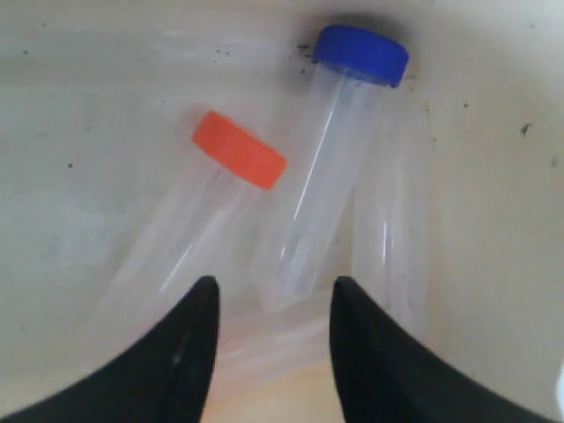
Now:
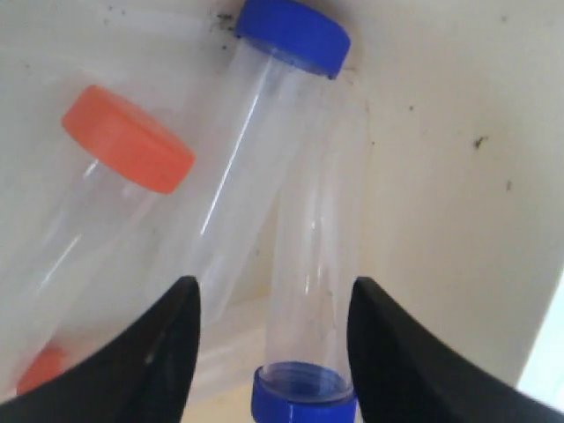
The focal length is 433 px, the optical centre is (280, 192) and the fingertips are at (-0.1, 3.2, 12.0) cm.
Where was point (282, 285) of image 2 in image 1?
[360, 268]
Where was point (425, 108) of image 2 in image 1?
[477, 104]
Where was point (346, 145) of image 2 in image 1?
[411, 144]
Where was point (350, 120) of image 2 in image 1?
[412, 122]
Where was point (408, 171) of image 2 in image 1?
[467, 161]
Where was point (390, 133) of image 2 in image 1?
[449, 129]
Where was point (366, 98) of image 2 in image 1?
[426, 101]
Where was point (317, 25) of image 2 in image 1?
[380, 45]
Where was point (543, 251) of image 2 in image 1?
out of view
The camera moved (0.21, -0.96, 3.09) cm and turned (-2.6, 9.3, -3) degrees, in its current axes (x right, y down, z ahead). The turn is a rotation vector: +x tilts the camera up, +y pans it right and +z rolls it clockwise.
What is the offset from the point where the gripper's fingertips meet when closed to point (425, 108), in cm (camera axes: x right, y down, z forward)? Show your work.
In image 1: (477, 104)
Lens distortion: small
Corrected for the turn = (477, 104) rotated by (2.6, -9.3, 3) degrees = (403, 97)
Parallax in x = 403 - 425 = -22 px
Pixels from centre = 403 - 280 = 123 px
Depth = (focal length * move right - pixels from centre * move ahead) / parallax = (433 * 0.21 - 123 * 3.09) / (-22) = (90.93 - 380.07) / (-22) = -289.14 / (-22) = 13.1 cm
Right of the camera = (x - centre x) * depth / focal length = (425 - 280) * 13.1 / 433 = 4.4 cm
Down from the camera = (y - centre y) * depth / focal length = (108 - 192) * 13.1 / 433 = -2.5 cm
From the fingertips = (right, down, depth) - fingertips = (4.4, -2.5, 13.1) - (-0.1, 3.2, 12.0) = (4.5, -5.7, 1.1) cm
Would the fingertips close on that exact spot? no
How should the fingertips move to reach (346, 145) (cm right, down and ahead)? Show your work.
In image 1: (411, 144)
Lens distortion: small
Corrected for the turn = (411, 144) rotated by (2.6, -9.3, 3) degrees = (341, 131)
Parallax in y = 131 - 145 = -14 px
Pixels from centre = 131 - 192 = -61 px
Depth = (focal length * move down - pixels from centre * move ahead) / parallax = (433 * (-0.96) - (-61) * 3.09) / (-14) = (-415.68 - (-188.49)) / (-14) = -227.19 / (-14) = 16.2 cm
Right of the camera = (x - centre x) * depth / focal length = (346 - 280) * 16.2 / 433 = 2.5 cm
Down from the camera = (y - centre y) * depth / focal length = (145 - 192) * 16.2 / 433 = -1.8 cm
From the fingertips = (right, down, depth) - fingertips = (2.5, -1.8, 16.2) - (-0.1, 3.2, 12.0) = (2.6, -5.0, 4.2) cm
Would the fingertips close on that exact spot? no
